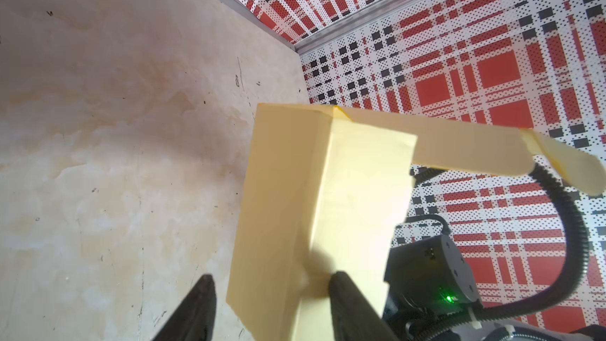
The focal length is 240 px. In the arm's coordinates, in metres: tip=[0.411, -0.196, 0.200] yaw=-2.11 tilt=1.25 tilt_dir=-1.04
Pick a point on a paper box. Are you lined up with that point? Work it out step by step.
Paper box: pixel (318, 178)
Where the gripper would land if lowered vertically: (271, 289)
Error right in the picture ≈ -0.015 m, after correcting for the viewing angle (in raw pixels, the point is right of the landing spot)
Error up in the picture ≈ 0.032 m
Picture right, in the arm's axes = (cos(yaw), sin(yaw)) = (cos(-2.11), sin(-2.11)) = (-0.513, -0.858)
Picture up, in the arm's axes = (-sin(yaw), cos(yaw)) = (0.858, -0.513)
Move = error right × picture right + error up × picture up = -0.015 × (-0.513, -0.858) + 0.032 × (0.858, -0.513) = (0.035, -0.004) m
Goal = tip + move = (0.411, -0.196) + (0.035, -0.004) = (0.446, -0.200) m
Distance to move = √(0.035² + (-0.004)²) = 0.035 m
Lined up (within 0.02 m)? 0.035 ≥ 0.02, so no
